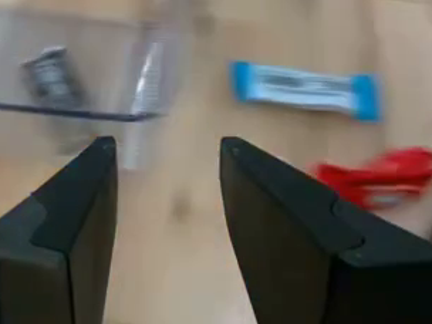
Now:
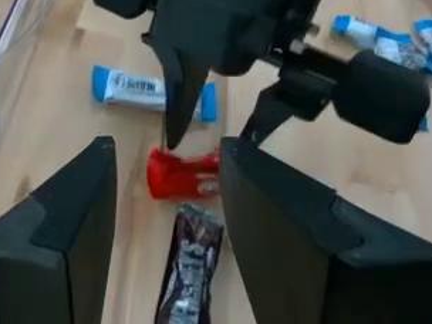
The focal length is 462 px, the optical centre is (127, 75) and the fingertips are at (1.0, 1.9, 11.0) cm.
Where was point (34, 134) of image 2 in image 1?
[178, 142]
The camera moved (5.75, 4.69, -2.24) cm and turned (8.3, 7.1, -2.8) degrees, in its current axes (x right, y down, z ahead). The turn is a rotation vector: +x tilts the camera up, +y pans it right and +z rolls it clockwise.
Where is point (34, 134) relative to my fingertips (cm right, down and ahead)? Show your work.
In image 1: (178, 142)
Lens distortion: small
Corrected for the turn = (178, 142) rotated by (-8.3, -7.1, 2.8) degrees = (116, 213)
Shift in x = 116 - 34 = 82 px
Pixels from centre = 116 - 127 = -11 px
Depth = (focal length * move right - pixels from centre * move ahead) / shift = (462 * 5.75 - (-11) * (-2.24)) / 82 = (2656.5 - 24.64) / 82 = 2631.86 / 82 = 32.1 cm
Right of the camera = (x - centre x) * depth / focal length = (34 - 127) * 32.1 / 462 = -6.5 cm
Down from the camera = (y - centre y) * depth / focal length = (134 - 75) * 32.1 / 462 = 4.1 cm
Offset = (right, down, depth) - fingertips = (-6.5, 4.1, 32.1) - (1.0, 1.9, 11.0) = (-7.5, 2.2, 21.1) cm
Would closing now pinch that exact spot? no
